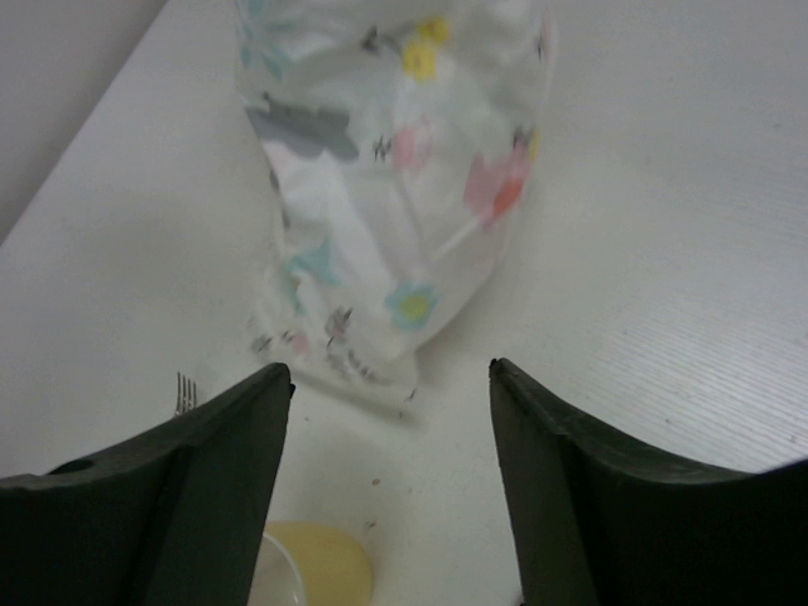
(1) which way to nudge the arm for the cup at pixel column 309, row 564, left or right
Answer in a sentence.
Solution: I'm going with left.
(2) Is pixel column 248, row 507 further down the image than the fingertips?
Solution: Yes.
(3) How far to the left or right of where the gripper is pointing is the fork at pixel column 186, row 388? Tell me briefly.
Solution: Around 17.3 cm to the left.
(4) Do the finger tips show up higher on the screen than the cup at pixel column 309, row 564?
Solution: Yes.
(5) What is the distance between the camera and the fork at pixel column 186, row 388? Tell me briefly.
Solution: About 40.4 cm from the camera.
